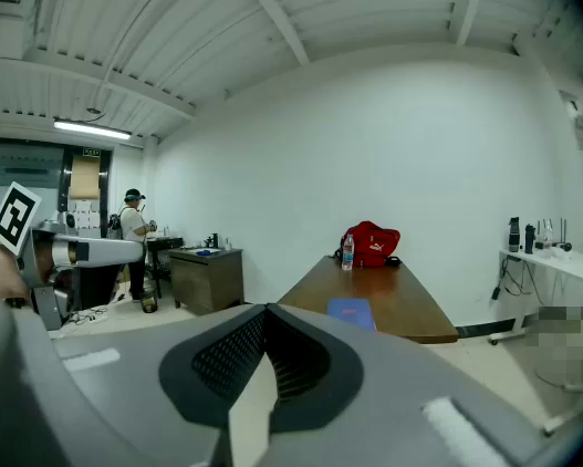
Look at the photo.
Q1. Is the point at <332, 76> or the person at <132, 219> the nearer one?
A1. Closer: the point at <332, 76>

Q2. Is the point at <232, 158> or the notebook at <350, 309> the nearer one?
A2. Closer: the notebook at <350, 309>

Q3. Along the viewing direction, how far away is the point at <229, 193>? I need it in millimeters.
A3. It's about 1798 mm away.

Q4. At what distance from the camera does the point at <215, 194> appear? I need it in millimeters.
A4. 1891 mm from the camera.

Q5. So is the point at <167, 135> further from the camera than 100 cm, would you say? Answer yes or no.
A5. Yes

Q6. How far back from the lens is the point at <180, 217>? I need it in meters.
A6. Around 2.207 m.

